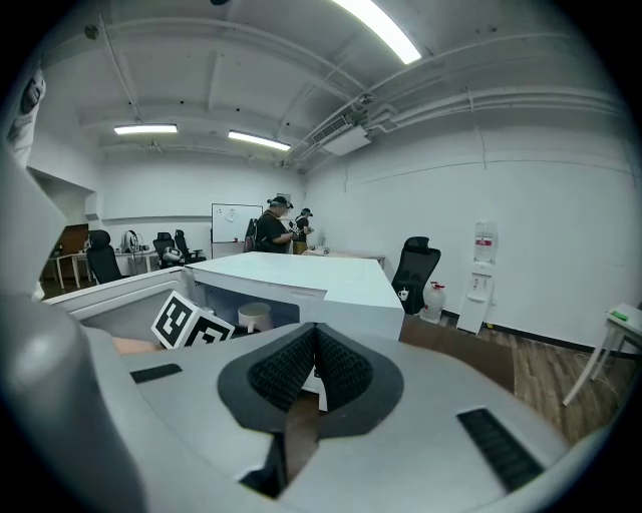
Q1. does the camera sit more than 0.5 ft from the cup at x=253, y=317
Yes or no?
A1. Yes

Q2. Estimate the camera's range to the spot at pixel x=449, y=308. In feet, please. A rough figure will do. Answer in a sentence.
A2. I'd say 5 ft.

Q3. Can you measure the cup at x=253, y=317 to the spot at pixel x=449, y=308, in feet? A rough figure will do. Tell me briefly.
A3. Just about 8 ft.

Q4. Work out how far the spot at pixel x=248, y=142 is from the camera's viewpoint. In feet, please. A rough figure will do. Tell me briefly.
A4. Somewhere near 10 ft.

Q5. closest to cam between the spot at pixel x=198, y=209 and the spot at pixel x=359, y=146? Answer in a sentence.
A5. It looks like the spot at pixel x=359, y=146 is nearer.

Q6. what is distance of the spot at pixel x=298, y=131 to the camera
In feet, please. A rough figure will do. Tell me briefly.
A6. 9 ft.

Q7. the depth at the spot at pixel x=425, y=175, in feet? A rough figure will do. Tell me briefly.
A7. Looks like 6 ft.

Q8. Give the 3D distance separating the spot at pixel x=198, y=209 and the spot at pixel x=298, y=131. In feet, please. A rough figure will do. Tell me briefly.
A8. Somewhere around 10 ft.

